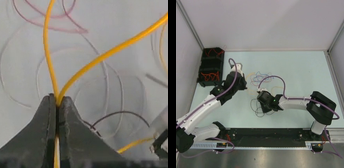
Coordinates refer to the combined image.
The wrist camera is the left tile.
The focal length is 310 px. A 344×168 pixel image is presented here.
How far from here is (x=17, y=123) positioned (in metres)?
0.33

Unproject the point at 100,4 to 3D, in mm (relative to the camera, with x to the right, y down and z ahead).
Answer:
(19, -97, 369)

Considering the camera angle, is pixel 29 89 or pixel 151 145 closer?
pixel 151 145

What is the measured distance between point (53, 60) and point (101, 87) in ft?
0.21

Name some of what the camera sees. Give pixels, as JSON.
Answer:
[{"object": "yellow wire", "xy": [122, 43]}]

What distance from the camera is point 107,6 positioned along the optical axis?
0.37m

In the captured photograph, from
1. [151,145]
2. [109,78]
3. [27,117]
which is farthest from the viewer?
[109,78]

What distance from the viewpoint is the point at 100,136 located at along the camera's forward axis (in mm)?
358

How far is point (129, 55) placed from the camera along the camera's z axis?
14.80 inches

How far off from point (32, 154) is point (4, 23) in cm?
27.8

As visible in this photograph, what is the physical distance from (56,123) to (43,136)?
1.6 centimetres

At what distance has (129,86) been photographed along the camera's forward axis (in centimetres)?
37.3

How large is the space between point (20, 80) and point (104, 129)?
11.3cm

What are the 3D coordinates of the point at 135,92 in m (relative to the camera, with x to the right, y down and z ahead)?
(0.061, 0.009, 0.375)

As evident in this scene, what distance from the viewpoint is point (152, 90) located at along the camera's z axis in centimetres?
38.2

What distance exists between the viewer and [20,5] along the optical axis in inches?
13.37

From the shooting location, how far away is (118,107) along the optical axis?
0.37m

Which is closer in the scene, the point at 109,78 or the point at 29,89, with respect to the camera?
the point at 29,89
